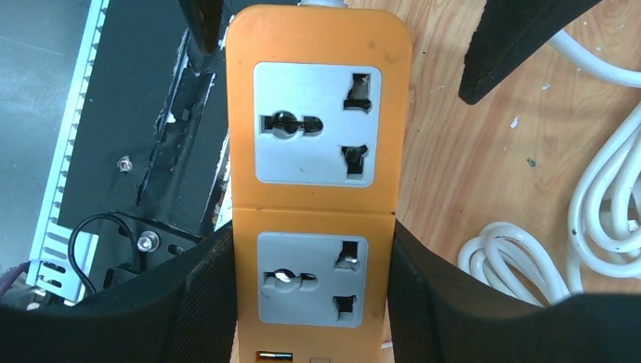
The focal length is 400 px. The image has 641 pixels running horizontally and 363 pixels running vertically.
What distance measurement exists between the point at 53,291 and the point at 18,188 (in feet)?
0.243

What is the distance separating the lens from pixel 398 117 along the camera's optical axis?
10.6 centimetres

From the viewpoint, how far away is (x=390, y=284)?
12.2 cm

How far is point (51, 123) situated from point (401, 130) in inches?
9.97

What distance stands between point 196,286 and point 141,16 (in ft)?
0.708

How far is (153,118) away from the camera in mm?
252

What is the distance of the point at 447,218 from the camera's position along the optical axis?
0.786ft

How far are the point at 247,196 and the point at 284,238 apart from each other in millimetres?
17

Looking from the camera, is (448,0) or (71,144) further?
(71,144)

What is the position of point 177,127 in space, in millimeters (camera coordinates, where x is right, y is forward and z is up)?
(-90, 254, 34)

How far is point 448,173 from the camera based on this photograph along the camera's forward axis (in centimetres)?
23.7

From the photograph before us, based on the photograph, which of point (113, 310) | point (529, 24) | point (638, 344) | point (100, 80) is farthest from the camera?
point (100, 80)

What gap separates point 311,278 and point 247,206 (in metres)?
0.033

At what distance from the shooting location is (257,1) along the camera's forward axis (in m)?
0.240

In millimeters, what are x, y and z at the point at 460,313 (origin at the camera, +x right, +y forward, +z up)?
(22, 62, -21)

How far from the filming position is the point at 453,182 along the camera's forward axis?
23.7 centimetres

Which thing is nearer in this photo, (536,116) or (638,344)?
(638,344)

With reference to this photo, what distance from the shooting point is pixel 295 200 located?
11.6 centimetres

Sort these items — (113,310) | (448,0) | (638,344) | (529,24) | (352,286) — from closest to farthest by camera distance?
(638,344) < (113,310) < (529,24) < (352,286) < (448,0)

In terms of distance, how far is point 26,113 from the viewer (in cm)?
26.5

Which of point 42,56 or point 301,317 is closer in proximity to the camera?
point 301,317

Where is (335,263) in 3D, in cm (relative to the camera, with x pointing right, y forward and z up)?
(0.5, 12.4, -2.5)

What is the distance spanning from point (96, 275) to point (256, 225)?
0.200 meters
